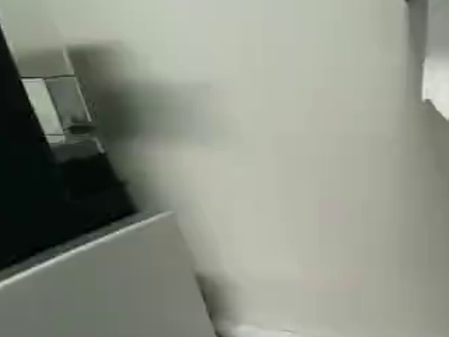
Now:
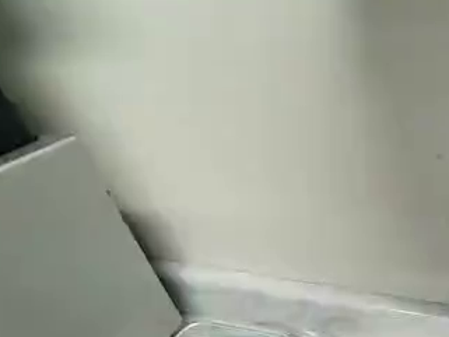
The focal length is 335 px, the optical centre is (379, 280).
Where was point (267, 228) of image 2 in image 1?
[322, 293]
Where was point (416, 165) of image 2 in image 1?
out of view
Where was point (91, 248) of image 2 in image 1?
[168, 306]
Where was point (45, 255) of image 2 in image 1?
[132, 311]
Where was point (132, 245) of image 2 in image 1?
[200, 304]
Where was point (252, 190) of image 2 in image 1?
[313, 259]
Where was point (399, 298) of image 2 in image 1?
out of view
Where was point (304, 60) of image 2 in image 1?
[375, 156]
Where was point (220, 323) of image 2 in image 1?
out of view
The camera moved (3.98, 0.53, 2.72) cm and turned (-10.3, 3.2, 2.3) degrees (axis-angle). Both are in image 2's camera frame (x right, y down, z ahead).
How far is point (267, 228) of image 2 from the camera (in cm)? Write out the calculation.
In image 1: (322, 293)
Lens distortion: small
With the camera's turn undone = (322, 293) rotated by (10.3, -3.2, -2.3) degrees = (301, 235)
Disparity in x = 301 − 267 = 34 px
Pixels from centre = 301 − 379 = -78 px
Depth = (focal length × move right − pixels from centre × move ahead) ÷ disparity = (335 × 3.98 − (-78) × 2.72) ÷ 34 = (1333.3 − (-212.16)) ÷ 34 = 1545.46 ÷ 34 = 45.5 cm
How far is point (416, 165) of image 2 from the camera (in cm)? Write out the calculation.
In image 1: out of view, so can't triangulate
Estimated depth ≈ 35.2 cm
